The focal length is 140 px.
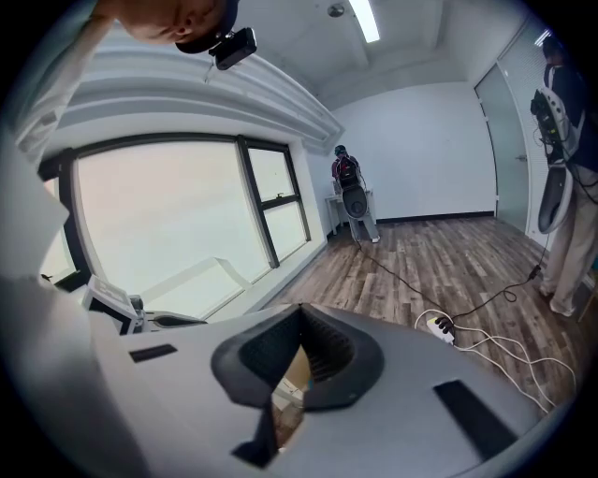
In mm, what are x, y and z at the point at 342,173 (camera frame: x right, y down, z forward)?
(586, -870, 1722)

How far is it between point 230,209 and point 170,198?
23.83 inches

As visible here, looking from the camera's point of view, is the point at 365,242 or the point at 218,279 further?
the point at 365,242

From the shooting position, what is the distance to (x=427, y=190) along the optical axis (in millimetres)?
1930

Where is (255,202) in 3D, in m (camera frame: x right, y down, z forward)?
(-0.506, -0.427, 1.583)

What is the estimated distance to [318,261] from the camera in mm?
1892

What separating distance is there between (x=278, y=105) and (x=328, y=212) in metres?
1.902

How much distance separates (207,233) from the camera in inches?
48.02

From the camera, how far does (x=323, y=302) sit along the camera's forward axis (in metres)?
1.151

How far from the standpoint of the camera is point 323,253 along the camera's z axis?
6.820 feet

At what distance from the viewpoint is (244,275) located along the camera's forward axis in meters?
1.548

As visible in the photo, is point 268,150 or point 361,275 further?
point 268,150

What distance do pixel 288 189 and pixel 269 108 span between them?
1192 millimetres

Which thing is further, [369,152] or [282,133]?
[369,152]

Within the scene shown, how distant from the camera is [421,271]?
42.45 inches

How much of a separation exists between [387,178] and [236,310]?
10.100ft

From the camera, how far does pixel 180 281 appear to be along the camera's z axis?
0.996m

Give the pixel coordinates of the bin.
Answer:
(294, 370)
